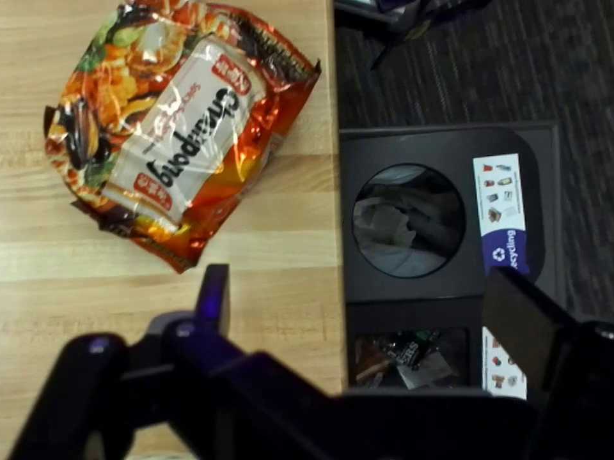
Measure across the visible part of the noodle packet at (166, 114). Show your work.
Actual size ≈ 13.2 cm
Edges: (81, 57), (257, 175)
Size in pixels = sqrt((257 - 81)^2 + (175 - 57)^2) = 212 px
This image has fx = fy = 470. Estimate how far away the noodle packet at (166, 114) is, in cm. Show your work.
Depth = focal length * actual size / size in pixels = 470 * 13.2 / 212 = 29.3 cm
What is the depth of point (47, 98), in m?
0.330
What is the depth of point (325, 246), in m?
0.336
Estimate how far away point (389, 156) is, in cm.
81.0
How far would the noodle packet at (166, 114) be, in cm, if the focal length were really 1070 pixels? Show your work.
Depth = focal length * actual size / size in pixels = 1070 * 13.2 / 212 = 66.6 cm
